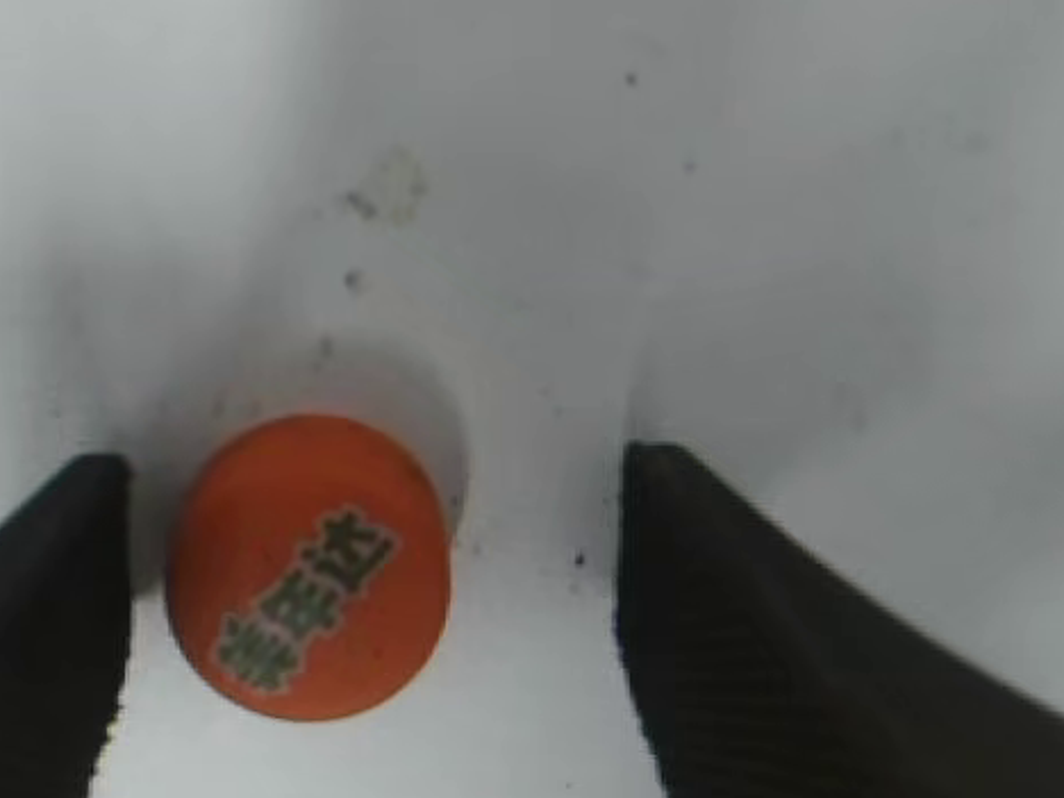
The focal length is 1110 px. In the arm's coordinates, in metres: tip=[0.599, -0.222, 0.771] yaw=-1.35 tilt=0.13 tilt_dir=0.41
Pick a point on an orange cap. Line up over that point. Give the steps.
Orange cap: at (310, 564)
Where the gripper would land: (379, 538)
Error right in the image ≈ -0.007 m
Error up in the image ≈ 0.007 m (measured parallel to the ground, though from here the point appears below the landing spot)
Image right, in the arm's axes = (cos(yaw), sin(yaw)) = (cos(-1.35), sin(-1.35)) = (0.219, -0.976)
Image up, in the arm's axes = (-sin(yaw), cos(yaw)) = (0.976, 0.219)
Move = error right × image right + error up × image up = -0.007 × (0.219, -0.976) + 0.007 × (0.976, 0.219) = (0.005, 0.008) m
New position = tip + move = (0.599, -0.222) + (0.005, 0.008) = (0.604, -0.214) m
Distance to move = √(0.005² + 0.008²) = 0.009 m
Lined up to begin with (within 0.02 m)? 0.009 < 0.02, so yes
